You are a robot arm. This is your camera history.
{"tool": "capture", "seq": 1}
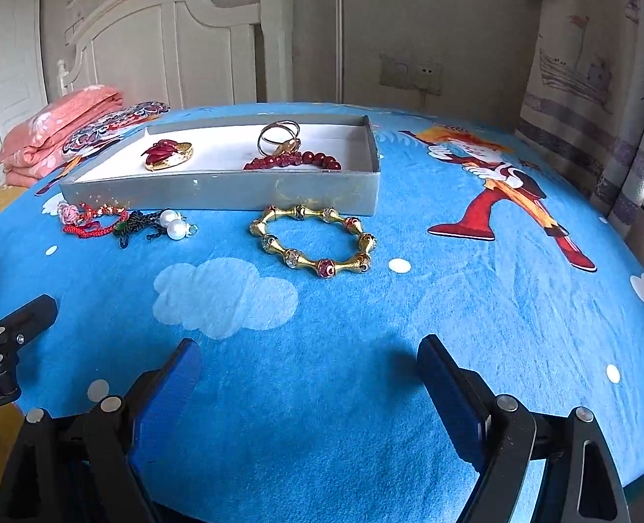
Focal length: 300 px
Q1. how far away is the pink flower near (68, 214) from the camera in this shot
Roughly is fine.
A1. About 18 cm

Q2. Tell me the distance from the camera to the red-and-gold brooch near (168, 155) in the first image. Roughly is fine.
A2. About 27 cm

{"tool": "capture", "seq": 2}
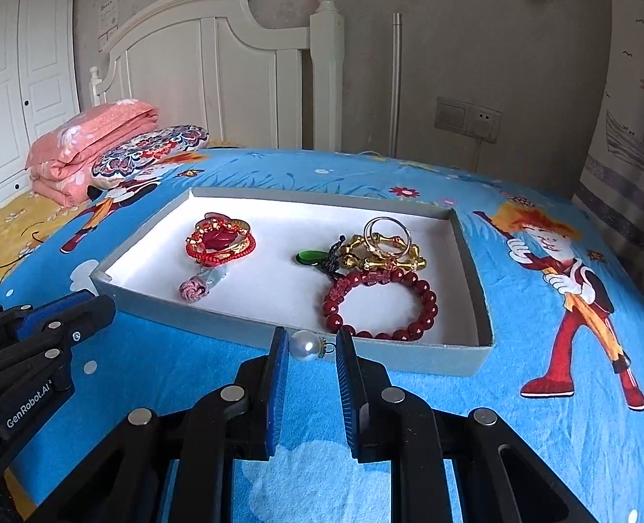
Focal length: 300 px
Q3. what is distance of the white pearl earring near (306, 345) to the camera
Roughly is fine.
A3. About 12 cm

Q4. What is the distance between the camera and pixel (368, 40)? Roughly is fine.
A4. About 65 cm

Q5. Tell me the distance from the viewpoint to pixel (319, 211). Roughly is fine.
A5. About 31 cm

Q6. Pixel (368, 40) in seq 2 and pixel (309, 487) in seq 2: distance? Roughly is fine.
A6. About 90 cm

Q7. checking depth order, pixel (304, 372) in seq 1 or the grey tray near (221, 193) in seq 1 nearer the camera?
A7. Pixel (304, 372) in seq 1

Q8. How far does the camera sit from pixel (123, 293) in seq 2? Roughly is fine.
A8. About 19 cm

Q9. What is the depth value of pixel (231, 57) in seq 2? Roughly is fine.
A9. About 80 cm

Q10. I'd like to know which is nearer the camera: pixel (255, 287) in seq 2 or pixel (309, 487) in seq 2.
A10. Pixel (309, 487) in seq 2

